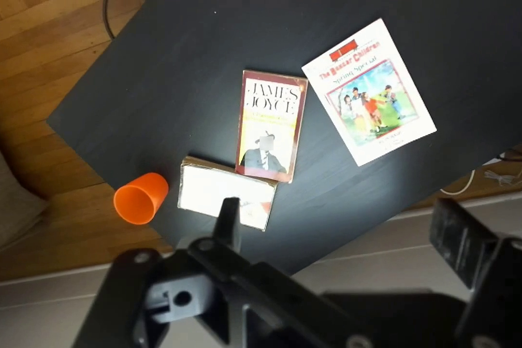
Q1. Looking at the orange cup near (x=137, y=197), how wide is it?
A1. 0.101 m.

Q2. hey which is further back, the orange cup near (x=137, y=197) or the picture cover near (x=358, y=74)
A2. The orange cup.

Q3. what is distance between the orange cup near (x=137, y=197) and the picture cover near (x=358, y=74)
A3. 0.453 m.

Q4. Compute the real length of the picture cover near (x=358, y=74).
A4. 0.191 m.

